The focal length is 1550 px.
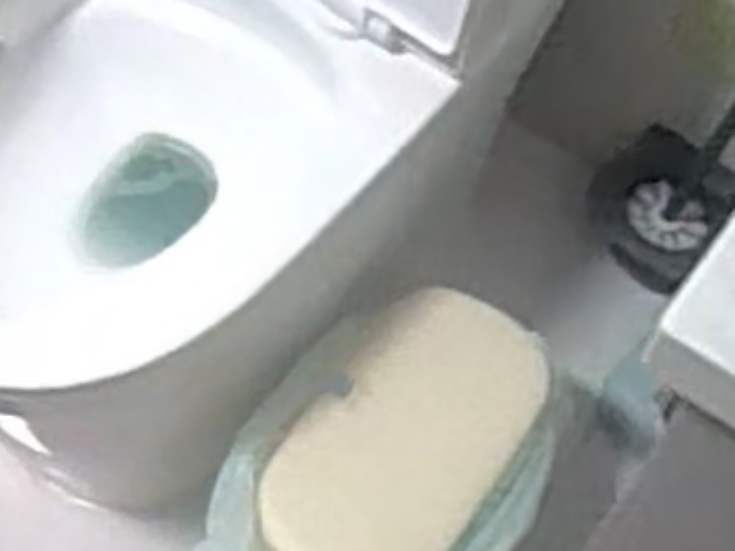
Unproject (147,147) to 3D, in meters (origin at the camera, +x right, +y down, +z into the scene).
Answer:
(-0.183, -0.106, 1.270)

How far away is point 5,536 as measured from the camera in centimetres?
132.9

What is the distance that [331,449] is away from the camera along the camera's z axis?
118.2cm

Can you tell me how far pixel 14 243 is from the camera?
1.157 meters

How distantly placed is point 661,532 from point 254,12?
1.612 feet

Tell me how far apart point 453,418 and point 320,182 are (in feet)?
0.674

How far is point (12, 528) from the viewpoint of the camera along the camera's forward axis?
1330mm

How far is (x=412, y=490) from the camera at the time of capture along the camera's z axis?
116.4 centimetres

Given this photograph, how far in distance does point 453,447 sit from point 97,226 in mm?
324

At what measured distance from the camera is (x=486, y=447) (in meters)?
1.175

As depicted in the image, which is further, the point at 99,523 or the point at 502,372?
the point at 99,523

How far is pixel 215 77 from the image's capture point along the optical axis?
4.013 ft

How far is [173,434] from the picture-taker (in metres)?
1.220

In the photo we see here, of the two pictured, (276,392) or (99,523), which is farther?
(99,523)

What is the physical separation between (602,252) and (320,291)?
0.353 metres

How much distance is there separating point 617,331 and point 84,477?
49.7 centimetres

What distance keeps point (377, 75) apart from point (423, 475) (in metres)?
0.299

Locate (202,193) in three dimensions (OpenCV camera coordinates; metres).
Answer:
(-0.138, -0.068, 1.281)

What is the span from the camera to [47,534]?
1.329 metres

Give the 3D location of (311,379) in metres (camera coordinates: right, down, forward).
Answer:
(-0.044, 0.080, 1.207)
